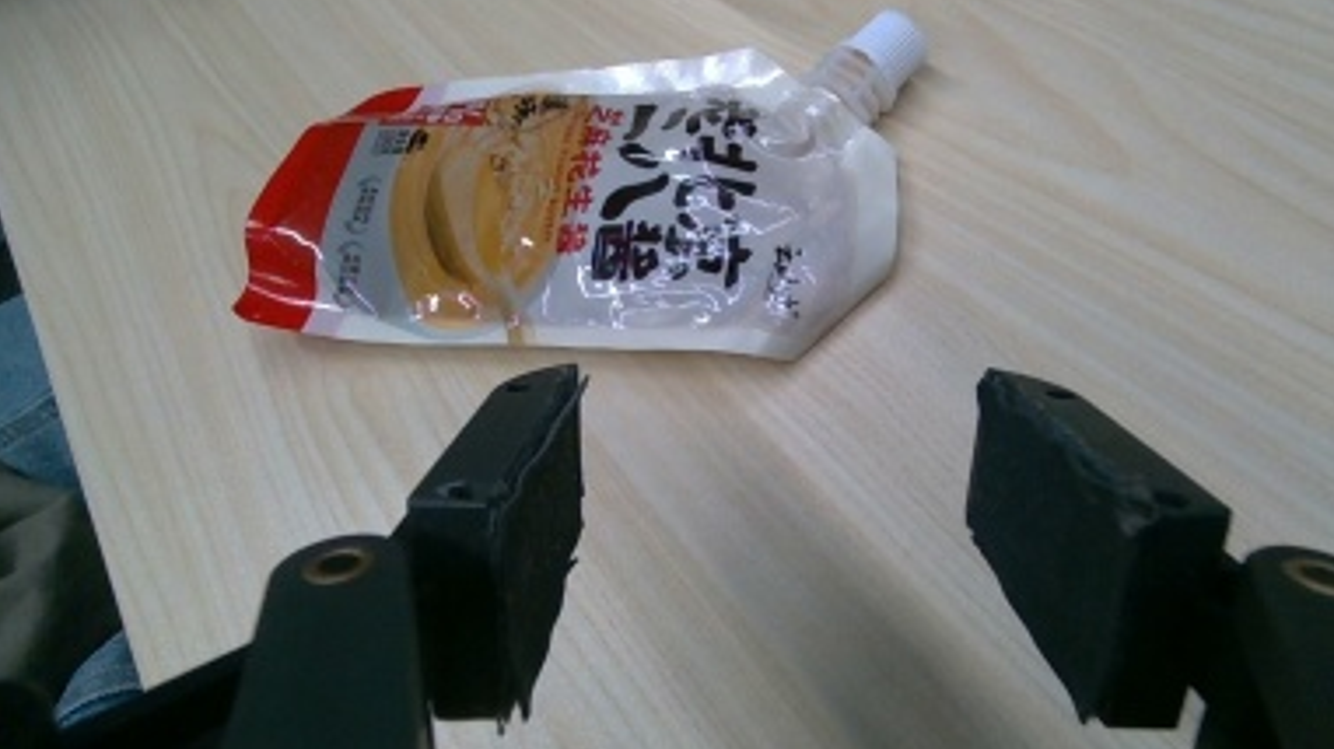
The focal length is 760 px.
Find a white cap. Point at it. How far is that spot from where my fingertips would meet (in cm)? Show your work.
Where the fingertips would meet: pixel (763, 408), depth ≈ 11.2 cm
White cap: pixel (891, 40), depth ≈ 18.5 cm
Ahead = object depth - fingertip depth = 18.5 - 11.2 = 7.3 cm
Right of the fingertips ≈ 3.7 cm
Down from the fingertips ≈ -8.6 cm
Distance = sqrt(ahead^2 + right^2 + down^2) = sqrt(7.3^2 + 3.7^2 + (-8.6)^2) = 11.9 cm
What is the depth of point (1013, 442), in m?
0.089
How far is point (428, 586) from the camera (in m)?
0.069
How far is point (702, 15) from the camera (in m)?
0.232
